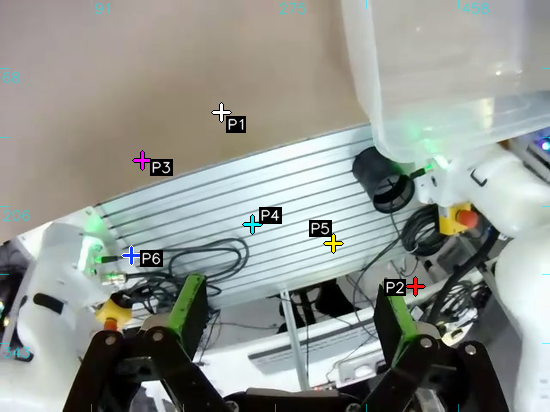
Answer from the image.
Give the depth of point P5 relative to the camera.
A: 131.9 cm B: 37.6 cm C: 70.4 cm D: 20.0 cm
C
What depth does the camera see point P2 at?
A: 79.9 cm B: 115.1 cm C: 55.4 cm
A
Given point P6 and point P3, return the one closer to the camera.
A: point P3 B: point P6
A
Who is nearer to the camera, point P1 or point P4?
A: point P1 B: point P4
A
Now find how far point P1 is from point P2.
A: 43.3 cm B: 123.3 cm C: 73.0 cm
C
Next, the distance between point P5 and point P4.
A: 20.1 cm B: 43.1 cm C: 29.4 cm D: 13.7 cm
A
